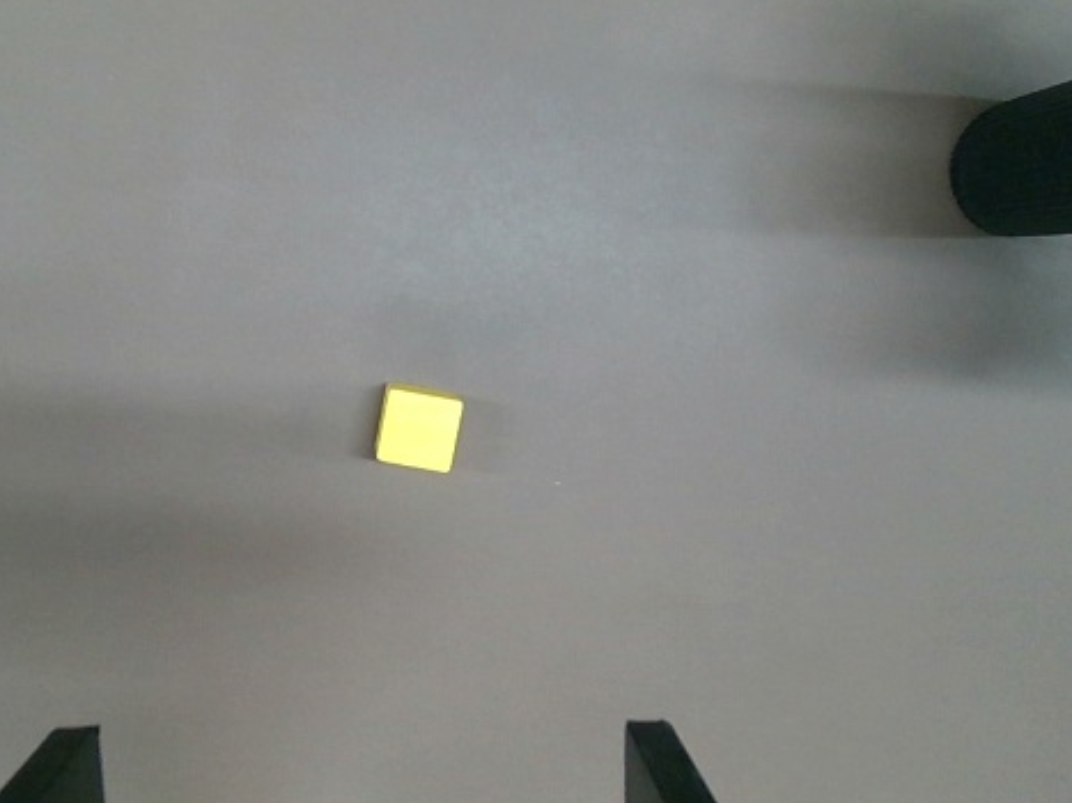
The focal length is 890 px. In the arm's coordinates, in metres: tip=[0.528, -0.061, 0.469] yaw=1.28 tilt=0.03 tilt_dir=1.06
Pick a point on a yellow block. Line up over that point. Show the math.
Yellow block: pixel (421, 418)
Where the gripper would land: (379, 427)
Gap right in the image ≈ 0.028 m
Gap up in the image ≈ 0.005 m
Image right, in the arm's axes = (cos(yaw), sin(yaw)) = (cos(1.28), sin(1.28)) = (0.287, 0.958)
Image up, in the arm's axes = (-sin(yaw), cos(yaw)) = (-0.958, 0.287)
Move = gap right * image right + gap up * image up = 0.028 * (0.287, 0.958) + 0.005 * (-0.958, 0.287) = (0.003, 0.028) m
New position = tip + move = (0.528, -0.061) + (0.003, 0.028) = (0.531, -0.033) m
Length of the move = sqrt(0.003^2 + 0.028^2) = 0.028 m
Lined up before the move (within 0.02 m)? 0.028 >= 0.02, so no
